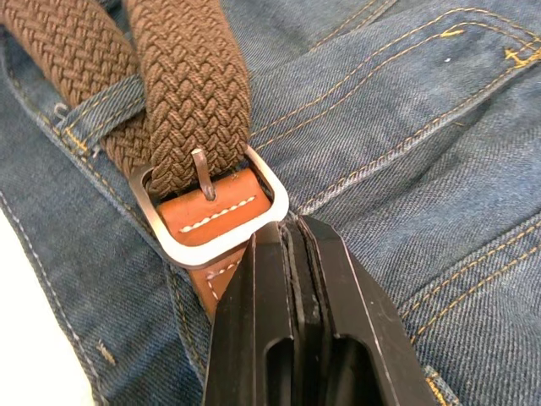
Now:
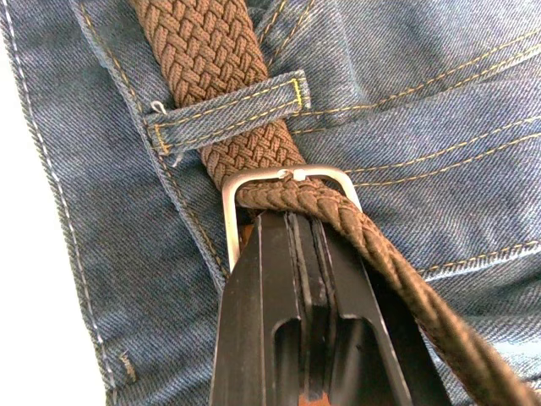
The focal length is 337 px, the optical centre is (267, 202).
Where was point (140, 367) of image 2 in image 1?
[116, 350]
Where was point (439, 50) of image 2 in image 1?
[303, 33]
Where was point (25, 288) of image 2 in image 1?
[1, 316]
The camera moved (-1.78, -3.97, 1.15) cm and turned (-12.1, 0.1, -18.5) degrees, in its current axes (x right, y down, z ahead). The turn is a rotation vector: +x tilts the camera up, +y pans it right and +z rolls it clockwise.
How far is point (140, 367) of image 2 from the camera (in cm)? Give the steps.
Same point in image 1: (116, 350)
Lens distortion: small
Corrected for the turn = (116, 350) rotated by (12.1, -0.1, 18.5) degrees = (97, 221)
Shift in y = 221 - 367 = -146 px
Pixels from centre = 221 - 202 = 19 px
Depth = (focal length * move down - pixels from centre * move ahead) / shift = (337 * (-3.97) - 19 * 1.15) / (-146) = (-1337.89 - 21.85) / (-146) = -1359.74 / (-146) = 9.3 cm
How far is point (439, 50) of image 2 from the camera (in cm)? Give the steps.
Same point in image 1: (303, 33)
Lens distortion: small
Corrected for the turn = (303, 33) rotated by (12.1, -0.1, 18.5) degrees = (379, -42)
Shift in y = -42 - 50 = -92 px
Pixels from centre = -42 - 202 = -244 px
Depth = (focal length * move down - pixels from centre * move ahead) / shift = (337 * (-3.97) - (-244) * 1.15) / (-92) = (-1337.89 - (-280.6)) / (-92) = -1057.29 / (-92) = 11.5 cm
